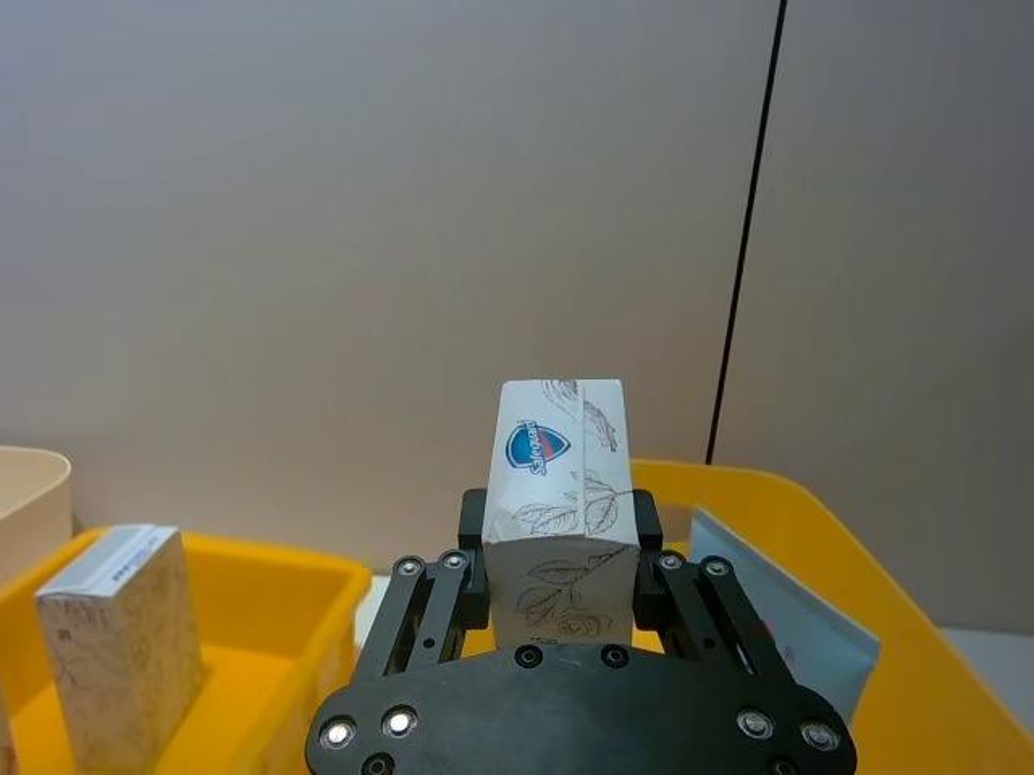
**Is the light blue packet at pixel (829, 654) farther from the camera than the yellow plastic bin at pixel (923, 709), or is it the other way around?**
Probably the yellow plastic bin.

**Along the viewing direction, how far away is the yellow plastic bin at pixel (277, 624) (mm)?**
Depth: 376 millimeters.

